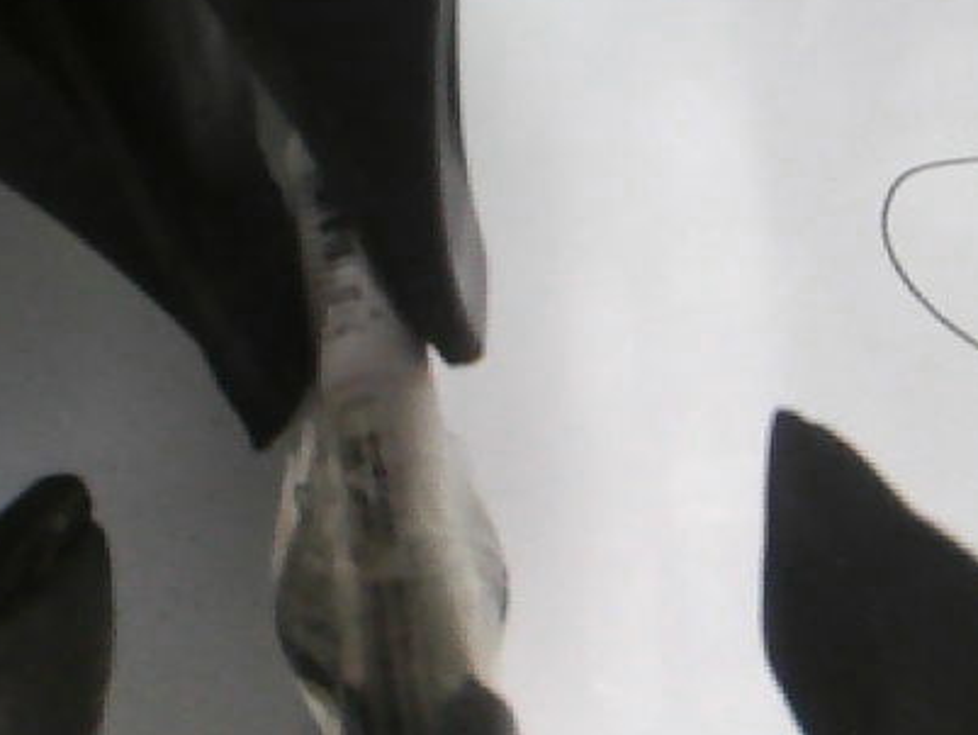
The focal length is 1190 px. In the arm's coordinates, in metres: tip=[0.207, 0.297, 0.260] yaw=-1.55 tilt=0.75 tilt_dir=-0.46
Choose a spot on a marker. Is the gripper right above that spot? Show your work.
Marker: at (371, 526)
Spot straight below the gripper: (387, 561)
Offset right in the image ≈ -0.002 m
Offset up in the image ≈ 0.003 m
Image right, in the arm's axes = (cos(yaw), sin(yaw)) = (cos(-1.55), sin(-1.55)) = (0.021, -1.000)
Image up, in the arm's axes = (-sin(yaw), cos(yaw)) = (1.000, 0.021)
Move = offset right × image right + offset up × image up = -0.002 × (0.021, -1.000) + 0.003 × (1.000, 0.021) = (0.003, 0.002) m
Goal = tip + move = (0.207, 0.297) + (0.003, 0.002) = (0.210, 0.299) m
Distance to move = √(0.003² + 0.002²) = 0.004 m
Lined up (within 0.02 m)? 0.004 < 0.02, so yes
